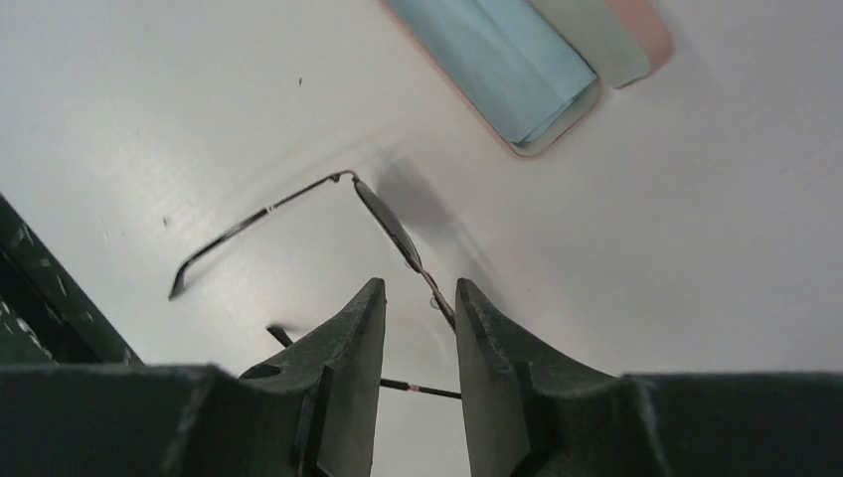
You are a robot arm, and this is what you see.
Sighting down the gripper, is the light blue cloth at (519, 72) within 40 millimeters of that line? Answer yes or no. No.
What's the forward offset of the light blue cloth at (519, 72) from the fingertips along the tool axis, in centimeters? Estimated 16.2 centimeters.
